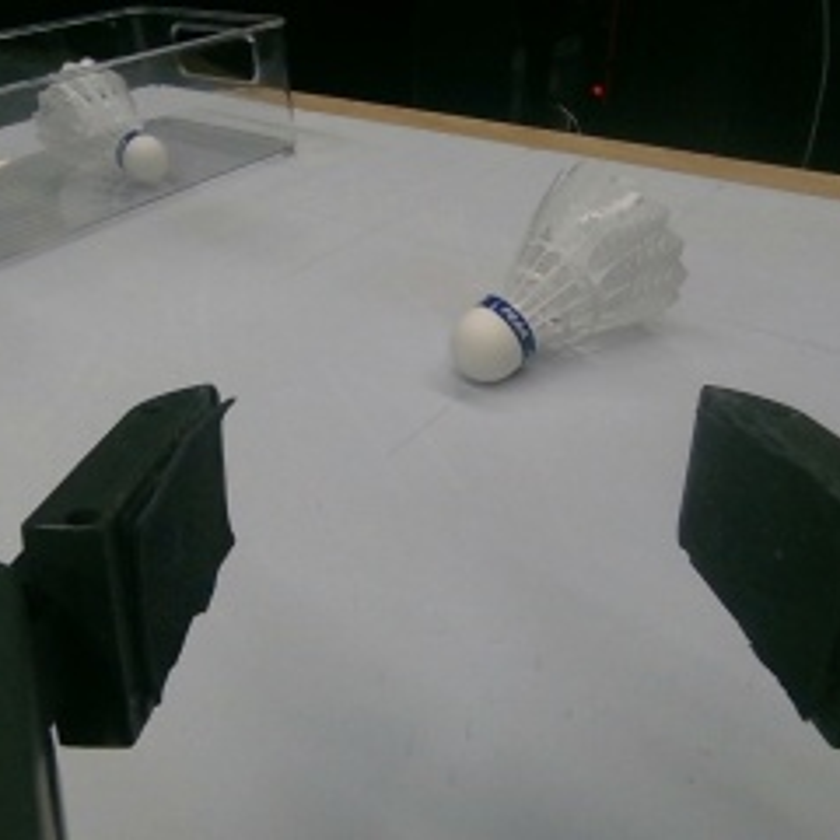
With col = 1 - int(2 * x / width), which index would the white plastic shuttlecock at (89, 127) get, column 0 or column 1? column 1
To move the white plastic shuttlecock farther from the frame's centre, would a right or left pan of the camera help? right
